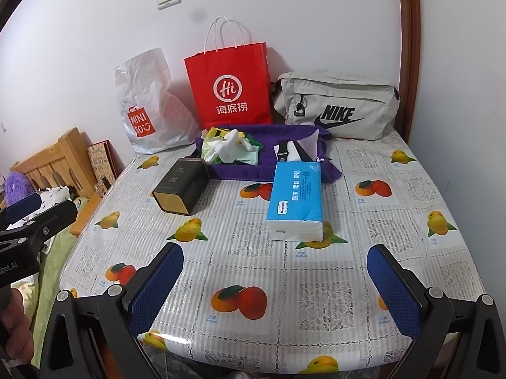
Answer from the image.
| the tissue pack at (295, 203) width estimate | 8.4 cm |
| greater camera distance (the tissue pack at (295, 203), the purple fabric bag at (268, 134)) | The purple fabric bag |
